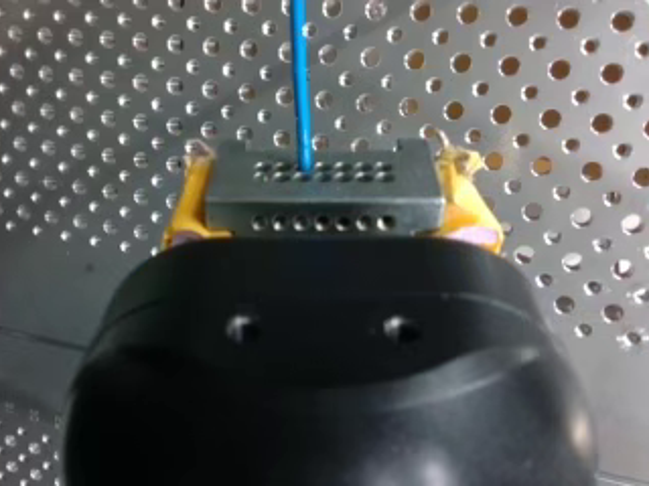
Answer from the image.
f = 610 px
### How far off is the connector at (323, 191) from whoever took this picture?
11.9 centimeters.

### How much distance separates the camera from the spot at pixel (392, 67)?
27.6 centimeters.

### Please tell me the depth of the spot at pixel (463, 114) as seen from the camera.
27.2 centimeters.

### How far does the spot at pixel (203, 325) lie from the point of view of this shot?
7.8 centimeters.

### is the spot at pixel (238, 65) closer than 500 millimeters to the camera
Yep.

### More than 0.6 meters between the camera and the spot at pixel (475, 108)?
Nope.

